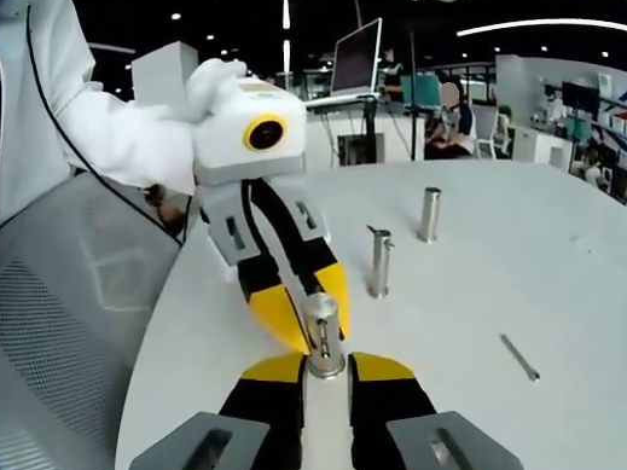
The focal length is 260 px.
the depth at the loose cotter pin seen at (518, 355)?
Approximately 13.6 centimetres
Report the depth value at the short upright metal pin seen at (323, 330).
Approximately 12.7 centimetres
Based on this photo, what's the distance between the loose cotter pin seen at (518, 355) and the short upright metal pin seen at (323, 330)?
Approximately 16.3 centimetres
